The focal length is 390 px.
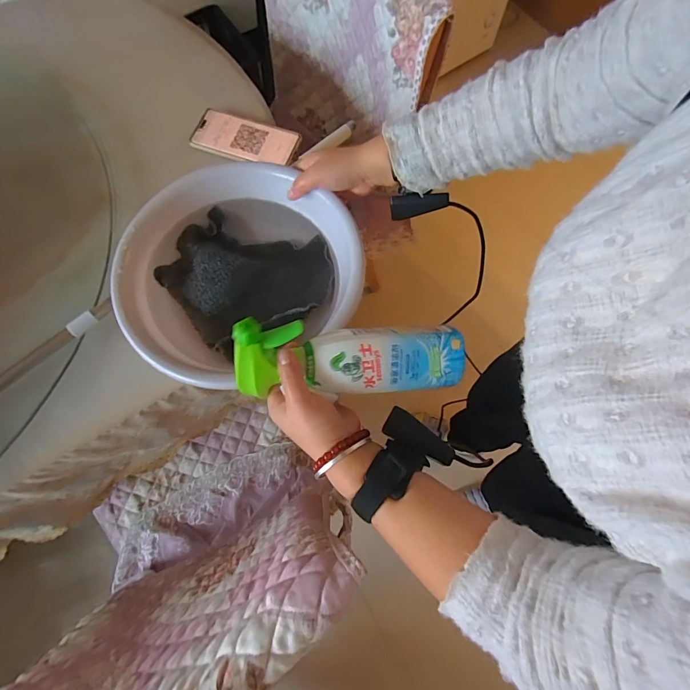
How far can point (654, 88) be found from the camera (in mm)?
243

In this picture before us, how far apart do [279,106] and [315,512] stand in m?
0.950

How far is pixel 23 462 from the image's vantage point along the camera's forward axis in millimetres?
463

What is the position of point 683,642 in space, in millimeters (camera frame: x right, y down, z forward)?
(139, 122, 158)

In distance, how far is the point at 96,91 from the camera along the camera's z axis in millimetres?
646

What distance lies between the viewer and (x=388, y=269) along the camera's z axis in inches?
56.00

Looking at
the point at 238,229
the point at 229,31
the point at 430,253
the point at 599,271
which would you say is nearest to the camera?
the point at 599,271

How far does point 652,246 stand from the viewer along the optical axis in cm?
20.0

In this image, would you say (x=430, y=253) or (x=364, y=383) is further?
(x=430, y=253)

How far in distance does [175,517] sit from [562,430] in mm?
761

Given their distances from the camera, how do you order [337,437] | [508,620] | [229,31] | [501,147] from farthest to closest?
1. [229,31]
2. [501,147]
3. [337,437]
4. [508,620]

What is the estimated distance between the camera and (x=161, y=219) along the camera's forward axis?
477mm

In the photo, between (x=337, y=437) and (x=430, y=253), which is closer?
(x=337, y=437)

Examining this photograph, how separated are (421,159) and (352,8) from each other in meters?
0.475

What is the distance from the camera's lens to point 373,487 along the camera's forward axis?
0.317m

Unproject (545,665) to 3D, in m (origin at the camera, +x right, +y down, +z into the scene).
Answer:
(0.115, 0.185, 0.222)

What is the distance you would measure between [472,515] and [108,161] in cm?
72.5

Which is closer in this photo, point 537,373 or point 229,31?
point 537,373

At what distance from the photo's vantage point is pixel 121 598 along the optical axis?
60.8cm

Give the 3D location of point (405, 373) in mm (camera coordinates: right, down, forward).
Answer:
(59, 28, 380)

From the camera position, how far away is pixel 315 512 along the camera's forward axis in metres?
0.550

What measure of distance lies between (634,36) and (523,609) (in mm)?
362

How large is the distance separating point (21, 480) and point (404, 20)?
2.668 ft
